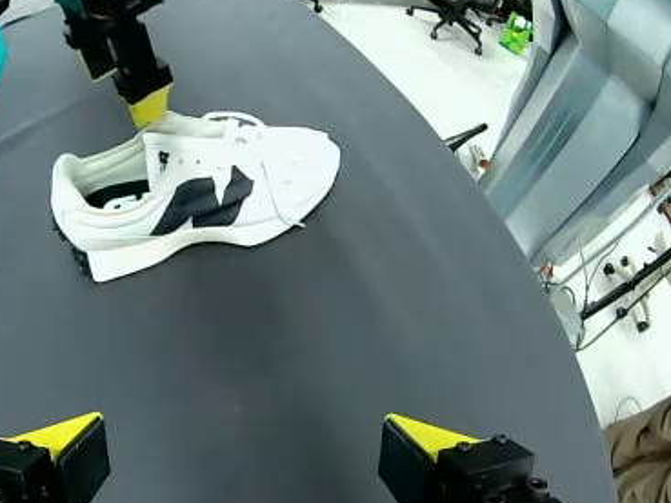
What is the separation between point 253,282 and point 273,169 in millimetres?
107

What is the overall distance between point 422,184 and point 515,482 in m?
0.43

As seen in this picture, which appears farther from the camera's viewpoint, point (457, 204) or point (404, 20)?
point (404, 20)

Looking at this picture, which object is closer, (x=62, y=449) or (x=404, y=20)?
(x=62, y=449)

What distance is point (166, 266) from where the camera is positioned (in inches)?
13.31

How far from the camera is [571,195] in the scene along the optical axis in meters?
0.67

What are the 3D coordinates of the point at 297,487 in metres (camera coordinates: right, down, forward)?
(-0.022, 0.188, 0.265)

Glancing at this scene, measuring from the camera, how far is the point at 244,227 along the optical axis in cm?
35.5

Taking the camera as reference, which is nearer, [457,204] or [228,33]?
[457,204]

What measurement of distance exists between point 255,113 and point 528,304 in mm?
417

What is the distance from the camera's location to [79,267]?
31.2 cm

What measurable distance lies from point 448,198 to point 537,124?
1.152 ft

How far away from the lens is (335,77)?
56.7 centimetres

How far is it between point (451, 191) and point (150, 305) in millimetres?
380

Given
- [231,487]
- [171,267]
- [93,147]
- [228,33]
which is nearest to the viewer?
[231,487]

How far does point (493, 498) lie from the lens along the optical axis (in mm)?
65

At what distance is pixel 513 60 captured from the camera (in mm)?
2776

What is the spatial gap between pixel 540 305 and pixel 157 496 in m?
0.45

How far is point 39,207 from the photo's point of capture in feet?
1.10

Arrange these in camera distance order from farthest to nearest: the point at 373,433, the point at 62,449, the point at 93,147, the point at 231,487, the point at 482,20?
the point at 482,20, the point at 93,147, the point at 373,433, the point at 231,487, the point at 62,449

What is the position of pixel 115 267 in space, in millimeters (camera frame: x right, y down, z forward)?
(-203, 14, 314)

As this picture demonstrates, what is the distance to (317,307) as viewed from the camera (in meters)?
0.35

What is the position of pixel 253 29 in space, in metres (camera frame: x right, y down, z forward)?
(-0.128, -0.414, 0.618)
